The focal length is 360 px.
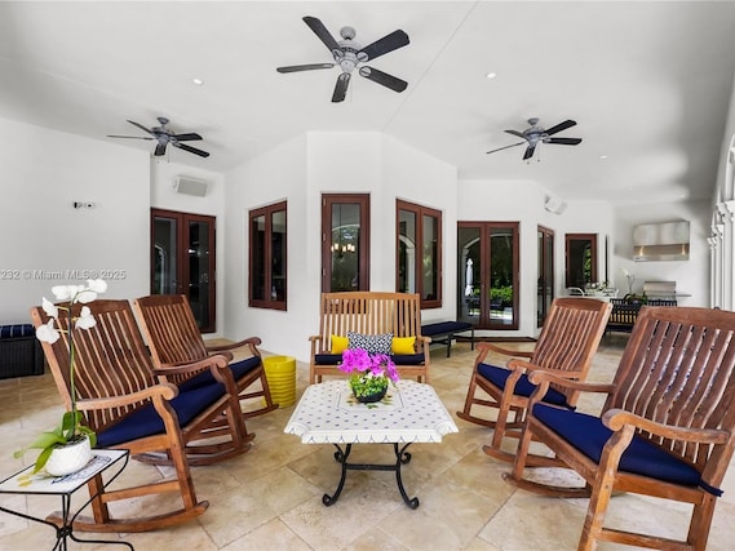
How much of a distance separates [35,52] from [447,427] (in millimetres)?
4418

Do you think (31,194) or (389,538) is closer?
(389,538)

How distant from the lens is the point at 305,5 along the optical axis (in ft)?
8.41

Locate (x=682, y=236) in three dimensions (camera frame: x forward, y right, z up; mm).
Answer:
(7896, 7026, 867)

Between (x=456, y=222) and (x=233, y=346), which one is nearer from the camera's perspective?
(x=233, y=346)

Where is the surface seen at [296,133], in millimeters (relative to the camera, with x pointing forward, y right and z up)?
(4754, -930, 1873)

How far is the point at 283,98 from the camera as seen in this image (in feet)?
12.7

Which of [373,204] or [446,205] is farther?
[446,205]

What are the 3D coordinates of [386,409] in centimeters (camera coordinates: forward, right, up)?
(190, 10, -71)

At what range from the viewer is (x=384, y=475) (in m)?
2.08

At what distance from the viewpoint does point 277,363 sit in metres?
3.17

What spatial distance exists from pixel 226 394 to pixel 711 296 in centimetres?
974

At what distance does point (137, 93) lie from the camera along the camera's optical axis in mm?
3791

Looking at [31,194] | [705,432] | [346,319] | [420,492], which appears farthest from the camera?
[31,194]

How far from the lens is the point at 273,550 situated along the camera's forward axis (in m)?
1.52

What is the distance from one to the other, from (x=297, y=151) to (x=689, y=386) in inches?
179

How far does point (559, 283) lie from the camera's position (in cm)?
808

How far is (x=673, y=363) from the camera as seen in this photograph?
1.65 meters

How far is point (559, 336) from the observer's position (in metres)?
2.56

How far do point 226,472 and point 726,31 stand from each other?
4750mm

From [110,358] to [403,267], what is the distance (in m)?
3.86

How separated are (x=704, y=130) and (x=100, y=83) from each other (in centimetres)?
699

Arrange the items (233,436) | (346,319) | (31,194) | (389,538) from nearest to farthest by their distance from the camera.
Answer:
1. (389,538)
2. (233,436)
3. (346,319)
4. (31,194)
